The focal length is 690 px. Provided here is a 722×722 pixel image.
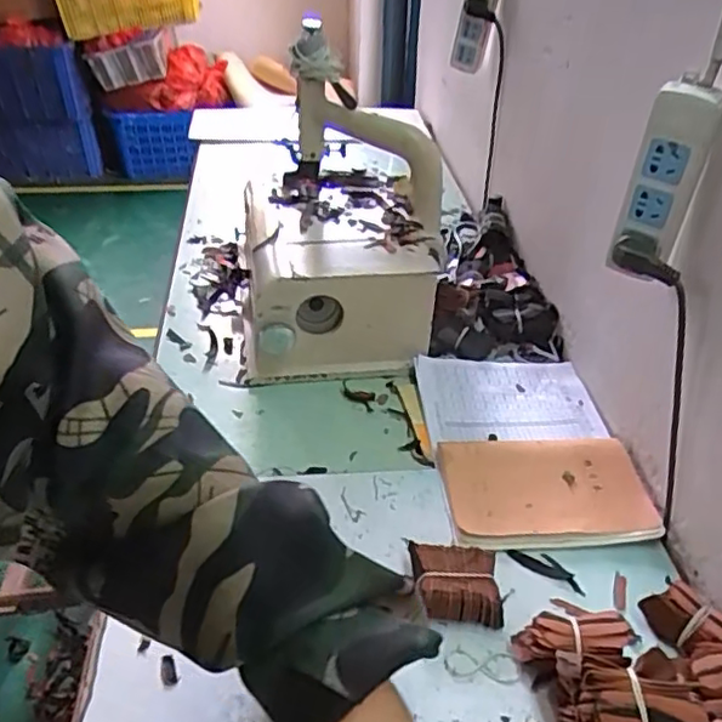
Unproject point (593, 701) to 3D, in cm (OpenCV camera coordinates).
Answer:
(16.1, 23.5, 47.1)

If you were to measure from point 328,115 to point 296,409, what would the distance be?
0.396m

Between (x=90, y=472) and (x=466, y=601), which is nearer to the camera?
(x=90, y=472)

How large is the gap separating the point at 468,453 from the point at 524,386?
0.555ft

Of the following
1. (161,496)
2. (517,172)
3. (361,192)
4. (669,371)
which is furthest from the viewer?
(517,172)

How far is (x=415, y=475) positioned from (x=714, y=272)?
1.138 feet

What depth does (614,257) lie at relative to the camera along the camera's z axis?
2.076ft

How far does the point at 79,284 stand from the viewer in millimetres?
337

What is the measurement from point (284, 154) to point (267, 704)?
4.104 feet

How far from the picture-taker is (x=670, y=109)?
570 millimetres

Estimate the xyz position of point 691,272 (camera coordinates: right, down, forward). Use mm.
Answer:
(296, -79, 630)

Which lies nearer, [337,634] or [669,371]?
[337,634]

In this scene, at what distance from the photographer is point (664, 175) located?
60.8 centimetres

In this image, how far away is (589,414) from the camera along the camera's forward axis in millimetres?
838

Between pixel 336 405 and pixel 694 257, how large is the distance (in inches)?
16.74

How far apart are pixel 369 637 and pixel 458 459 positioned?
46.5cm

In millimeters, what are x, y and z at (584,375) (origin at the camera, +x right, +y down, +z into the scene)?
(285, 19, 889)

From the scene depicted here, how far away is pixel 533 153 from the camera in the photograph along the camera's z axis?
3.452 feet

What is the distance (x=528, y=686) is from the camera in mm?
564

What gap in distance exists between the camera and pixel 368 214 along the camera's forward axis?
947 mm

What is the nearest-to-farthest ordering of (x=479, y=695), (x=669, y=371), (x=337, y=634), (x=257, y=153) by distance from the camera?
(x=337, y=634) → (x=479, y=695) → (x=669, y=371) → (x=257, y=153)

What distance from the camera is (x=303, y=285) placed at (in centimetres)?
79.6

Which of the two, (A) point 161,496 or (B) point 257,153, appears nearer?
(A) point 161,496
